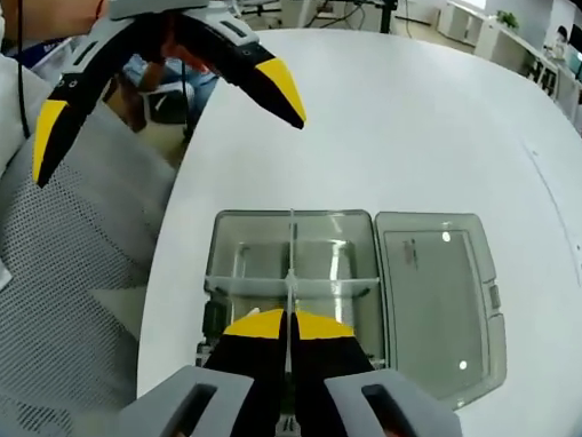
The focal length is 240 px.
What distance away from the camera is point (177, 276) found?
0.20 metres

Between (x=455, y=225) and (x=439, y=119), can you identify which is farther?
(x=439, y=119)

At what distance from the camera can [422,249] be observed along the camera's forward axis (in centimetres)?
17.4

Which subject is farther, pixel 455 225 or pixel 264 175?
pixel 264 175

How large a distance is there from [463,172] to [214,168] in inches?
12.04

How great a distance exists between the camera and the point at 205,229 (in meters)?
0.22

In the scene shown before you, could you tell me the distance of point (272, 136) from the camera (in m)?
0.28

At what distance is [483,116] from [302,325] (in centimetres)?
46.8

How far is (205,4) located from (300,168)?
18.7cm

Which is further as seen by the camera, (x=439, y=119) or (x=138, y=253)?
(x=439, y=119)

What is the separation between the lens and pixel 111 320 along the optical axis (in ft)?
0.57

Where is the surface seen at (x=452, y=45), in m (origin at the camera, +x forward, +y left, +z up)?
(2.438, -2.588, 2.684)

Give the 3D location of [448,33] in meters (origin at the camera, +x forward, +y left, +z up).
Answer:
(2.530, -2.725, 3.078)

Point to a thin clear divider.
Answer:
(291, 264)

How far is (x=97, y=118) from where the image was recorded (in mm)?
166

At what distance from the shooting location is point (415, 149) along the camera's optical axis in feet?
0.87

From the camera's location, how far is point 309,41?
45.7cm

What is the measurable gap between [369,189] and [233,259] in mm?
149
